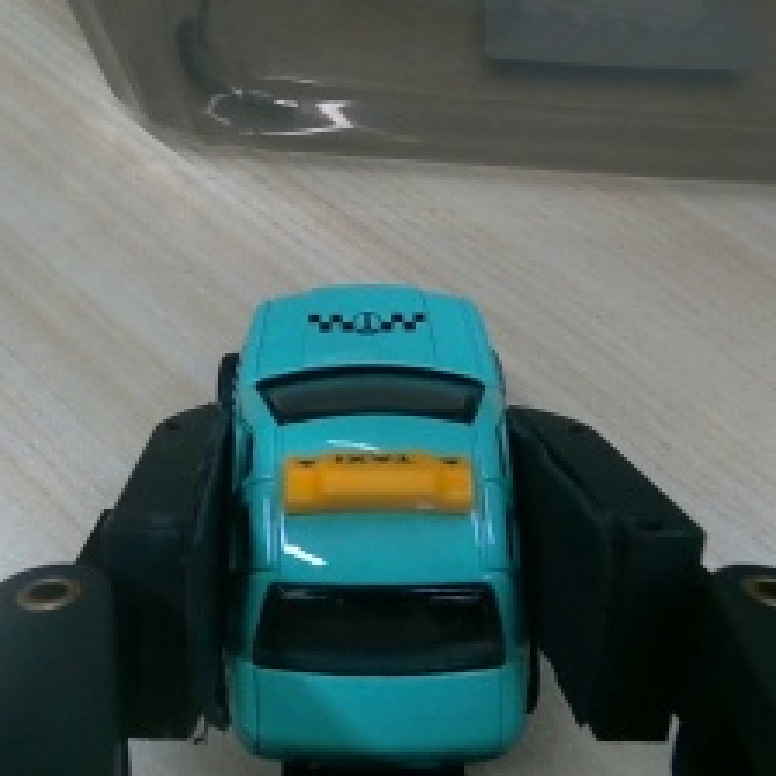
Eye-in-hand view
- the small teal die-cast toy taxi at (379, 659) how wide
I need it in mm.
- 29mm.
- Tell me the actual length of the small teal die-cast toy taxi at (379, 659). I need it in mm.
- 56mm.
